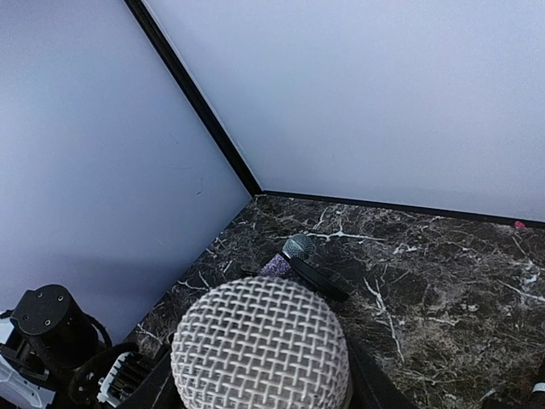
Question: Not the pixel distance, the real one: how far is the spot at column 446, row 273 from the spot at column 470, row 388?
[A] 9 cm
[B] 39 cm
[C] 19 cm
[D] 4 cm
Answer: C

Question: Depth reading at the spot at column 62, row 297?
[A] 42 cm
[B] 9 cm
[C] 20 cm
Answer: C

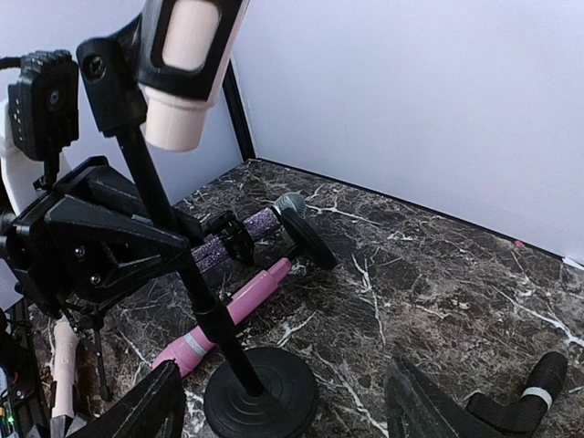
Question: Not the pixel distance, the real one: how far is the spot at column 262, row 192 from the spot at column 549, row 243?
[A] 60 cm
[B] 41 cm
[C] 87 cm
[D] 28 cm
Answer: A

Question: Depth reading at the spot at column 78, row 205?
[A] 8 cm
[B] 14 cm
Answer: B

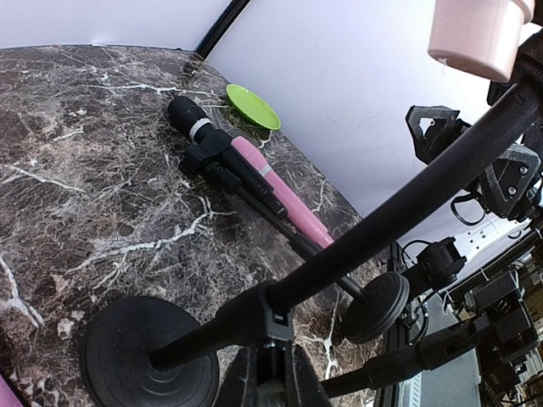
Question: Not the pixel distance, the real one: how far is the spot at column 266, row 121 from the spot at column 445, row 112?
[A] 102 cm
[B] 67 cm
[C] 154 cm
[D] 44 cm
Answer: D

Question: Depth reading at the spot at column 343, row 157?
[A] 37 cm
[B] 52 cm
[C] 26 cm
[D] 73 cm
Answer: D

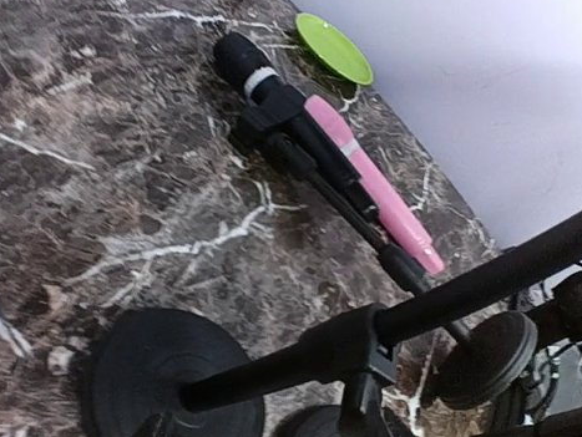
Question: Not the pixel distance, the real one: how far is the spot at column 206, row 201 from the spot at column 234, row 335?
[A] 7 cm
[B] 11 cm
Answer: B

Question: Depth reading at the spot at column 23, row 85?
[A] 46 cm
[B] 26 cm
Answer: B

